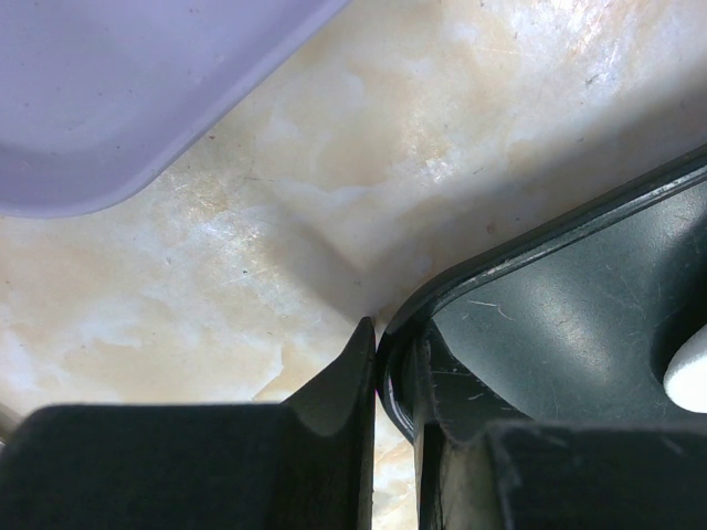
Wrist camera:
**Need depth of the black tray near (497, 287) from the camera. [cm] Return JSON.**
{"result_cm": 14.6}

**So how far away from us is the point at (76, 375) in this picture? [cm] Return JSON.**
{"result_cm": 15.5}

**Find how much deeper the point at (569, 322) is than the point at (219, 194) in this image. [cm] Return JSON.**
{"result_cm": 3.0}

**Which lies at a shorter distance from the camera: the point at (544, 342) or the point at (492, 106)? Return JSON.**
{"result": "point at (492, 106)"}

**How much distance lies between the point at (76, 375) and the black tray near (497, 287), point to point? [cm] Return JSON.**
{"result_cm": 13.4}

**If you stretched a string from the point at (569, 322) straight to the point at (492, 106), how long would it be? [cm] Return JSON.**
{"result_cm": 8.0}

